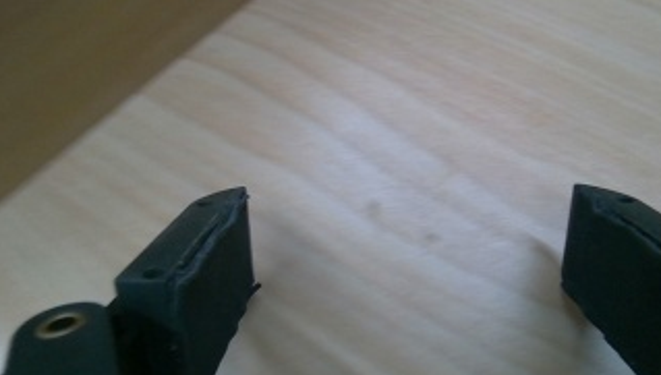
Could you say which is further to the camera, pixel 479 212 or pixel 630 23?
pixel 630 23

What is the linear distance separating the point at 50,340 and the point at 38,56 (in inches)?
3.32

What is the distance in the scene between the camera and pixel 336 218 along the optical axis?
0.371 ft

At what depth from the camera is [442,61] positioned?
0.441ft

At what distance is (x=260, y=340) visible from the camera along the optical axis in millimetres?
101

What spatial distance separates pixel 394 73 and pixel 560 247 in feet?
0.222

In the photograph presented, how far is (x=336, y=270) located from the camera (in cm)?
10.7

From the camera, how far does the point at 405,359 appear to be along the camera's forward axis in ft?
0.313

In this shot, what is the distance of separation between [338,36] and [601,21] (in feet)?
0.277

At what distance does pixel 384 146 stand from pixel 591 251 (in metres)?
0.060

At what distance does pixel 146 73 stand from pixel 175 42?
0.013m

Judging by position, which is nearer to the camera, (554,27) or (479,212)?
(479,212)

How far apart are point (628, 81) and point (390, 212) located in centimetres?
8.1

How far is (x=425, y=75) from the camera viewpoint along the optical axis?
5.21 inches

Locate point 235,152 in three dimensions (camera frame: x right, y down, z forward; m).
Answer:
(-0.026, -0.010, 0.126)

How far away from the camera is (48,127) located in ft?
0.411

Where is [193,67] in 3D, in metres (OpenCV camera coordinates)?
(-0.042, -0.037, 0.143)

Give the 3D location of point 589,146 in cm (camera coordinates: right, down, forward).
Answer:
(6.9, -1.1, 11.5)

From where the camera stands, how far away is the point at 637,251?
0.064 meters

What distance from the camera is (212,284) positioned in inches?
2.82

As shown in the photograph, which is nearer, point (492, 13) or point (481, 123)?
point (481, 123)
